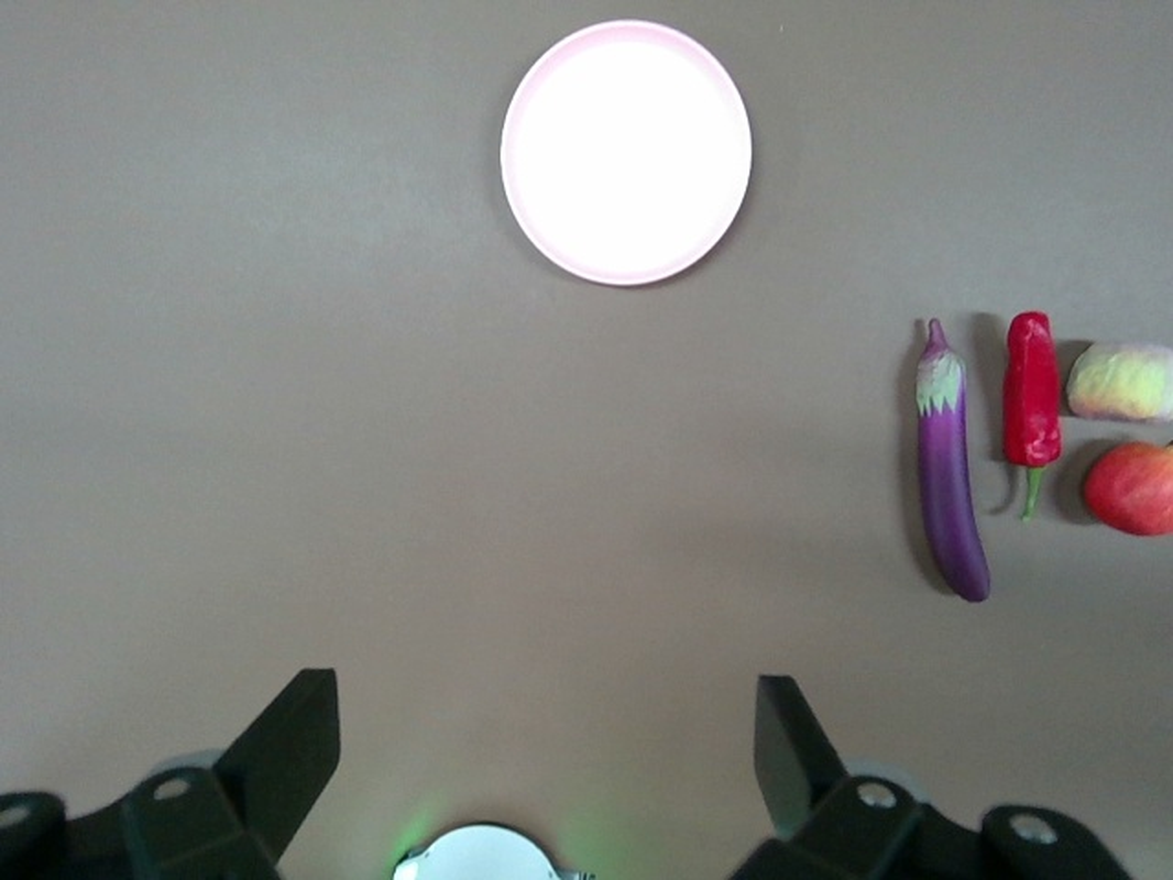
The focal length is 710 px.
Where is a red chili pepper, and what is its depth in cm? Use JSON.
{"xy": [1032, 439], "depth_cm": 58.7}
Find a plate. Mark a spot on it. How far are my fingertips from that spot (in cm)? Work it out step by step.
Where the fingertips would meet: at (547, 716), depth ≈ 16.4 cm
Plate: at (625, 136), depth ≈ 57.2 cm
Forward = object depth − fingertip depth = 57.2 − 16.4 = 40.8 cm
Right of the fingertips ≈ 3.7 cm
Down from the fingertips ≈ -31.4 cm
Straight-line distance = √(forward² + right² + down²) = √(40.8² + 3.7² + (-31.4)²) = 51.6 cm
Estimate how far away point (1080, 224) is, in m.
0.582
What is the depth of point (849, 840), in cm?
9.5
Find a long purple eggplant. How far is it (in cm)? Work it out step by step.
Location: (946, 503)
Edges: (930, 321), (962, 596)
Size in pixels = √((962 − 930)² + (596 − 321)²) = 277 px
Real size ≈ 24.2 cm
Depth = focal length × real size ÷ size in pixels = 710 × 24.2 ÷ 277 = 62.0 cm
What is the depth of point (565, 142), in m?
0.576
